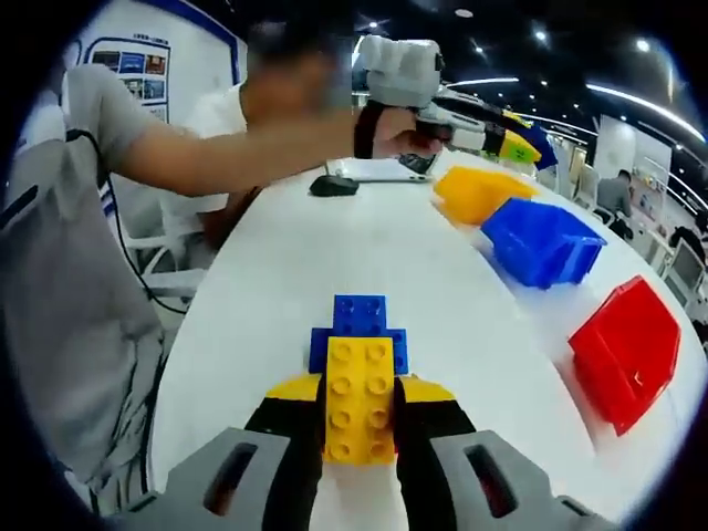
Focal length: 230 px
Q: need distance the yellow bin at (475,194) to the point at (382,445)
No need to be exact.
A: 374 mm
Q: How far off is the blue bin at (539,239) from whoever took this picture? No need to be exact.
A: 297 mm
Q: I'd like to know the distance between the yellow brick at (360,395) and the blue bin at (539,239). No need to be exact.
A: 373 mm
Q: Tell which is farther away: the yellow brick at (360,395) or the yellow bin at (475,194).
A: the yellow bin
